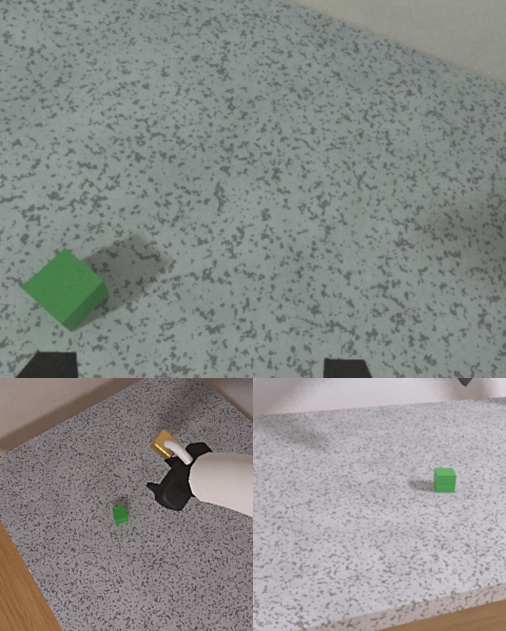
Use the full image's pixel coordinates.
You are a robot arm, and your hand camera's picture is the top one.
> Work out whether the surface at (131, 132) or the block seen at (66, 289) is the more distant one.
The surface at (131, 132)
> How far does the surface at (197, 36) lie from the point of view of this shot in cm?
Roughly 36.6cm
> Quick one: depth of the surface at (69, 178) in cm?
Roughly 27.9cm
